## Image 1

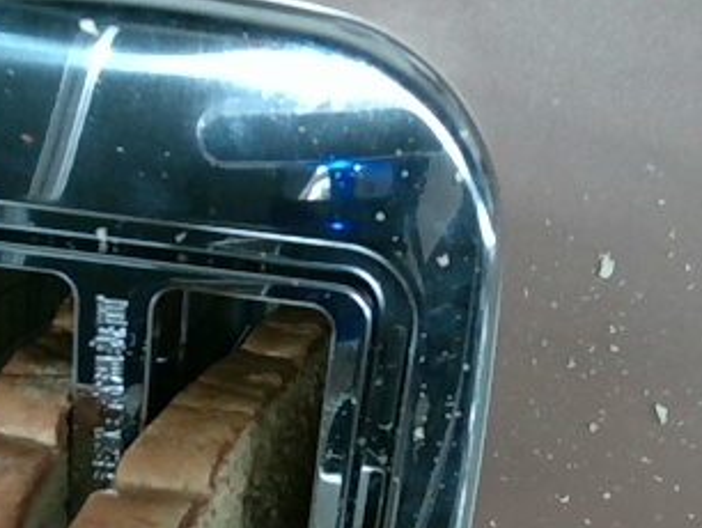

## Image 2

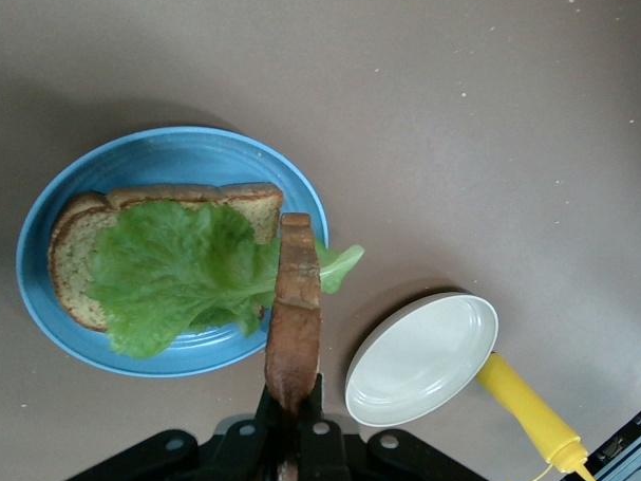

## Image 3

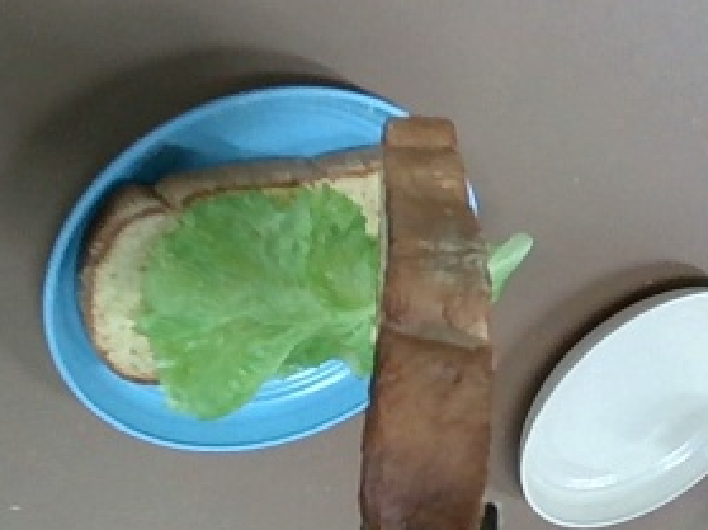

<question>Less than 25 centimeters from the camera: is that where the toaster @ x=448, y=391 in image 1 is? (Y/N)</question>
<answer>Y.</answer>
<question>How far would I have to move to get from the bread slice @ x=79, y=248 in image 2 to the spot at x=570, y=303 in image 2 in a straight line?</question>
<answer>About 60.9 centimeters.</answer>
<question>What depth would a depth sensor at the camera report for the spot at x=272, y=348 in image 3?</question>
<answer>About 45.9 centimeters.</answer>
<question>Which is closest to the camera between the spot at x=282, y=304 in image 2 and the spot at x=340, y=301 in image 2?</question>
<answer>The spot at x=282, y=304 in image 2.</answer>
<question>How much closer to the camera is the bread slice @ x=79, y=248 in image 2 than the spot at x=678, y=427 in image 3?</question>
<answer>44.2 centimeters.</answer>
